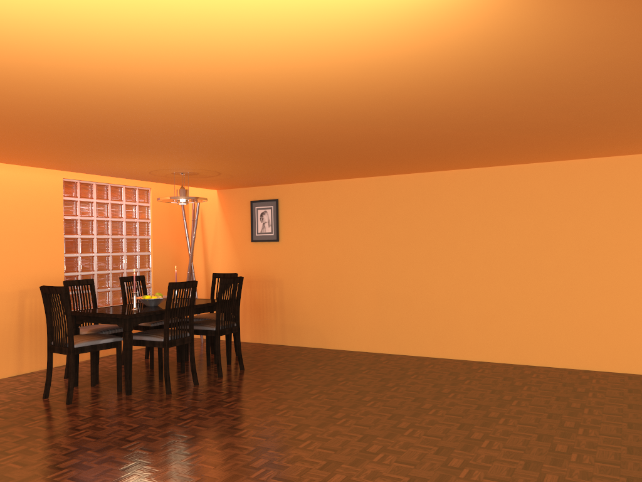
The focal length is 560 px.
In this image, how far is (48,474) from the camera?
2.59 meters

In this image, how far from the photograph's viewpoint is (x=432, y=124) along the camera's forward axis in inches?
124

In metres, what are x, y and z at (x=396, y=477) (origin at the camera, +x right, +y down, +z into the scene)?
(0.34, 1.06, 2.48)

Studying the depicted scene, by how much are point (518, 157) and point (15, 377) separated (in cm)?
447

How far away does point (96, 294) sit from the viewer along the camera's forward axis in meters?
5.45

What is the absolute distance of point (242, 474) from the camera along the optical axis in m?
2.55

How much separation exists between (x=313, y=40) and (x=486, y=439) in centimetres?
223

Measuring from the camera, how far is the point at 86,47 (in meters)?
1.86

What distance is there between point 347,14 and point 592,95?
1.50m

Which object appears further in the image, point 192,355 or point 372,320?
point 372,320

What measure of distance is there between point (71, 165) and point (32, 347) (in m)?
1.68

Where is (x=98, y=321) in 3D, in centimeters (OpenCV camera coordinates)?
(-165, 59, 413)

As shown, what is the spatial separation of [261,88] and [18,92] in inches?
40.8

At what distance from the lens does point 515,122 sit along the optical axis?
122 inches

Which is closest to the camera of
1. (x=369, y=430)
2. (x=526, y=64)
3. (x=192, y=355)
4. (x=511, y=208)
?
(x=526, y=64)

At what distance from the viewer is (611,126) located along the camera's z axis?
328 cm

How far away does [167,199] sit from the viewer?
474 cm

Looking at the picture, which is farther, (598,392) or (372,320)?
(372,320)

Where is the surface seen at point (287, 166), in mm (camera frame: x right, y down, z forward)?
(-278, -621, 4610)

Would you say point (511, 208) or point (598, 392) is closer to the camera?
point (598, 392)

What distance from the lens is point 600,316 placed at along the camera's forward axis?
4464 mm

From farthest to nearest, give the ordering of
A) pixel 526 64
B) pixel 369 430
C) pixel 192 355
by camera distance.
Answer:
pixel 192 355 > pixel 369 430 > pixel 526 64

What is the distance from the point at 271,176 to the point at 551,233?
253 cm
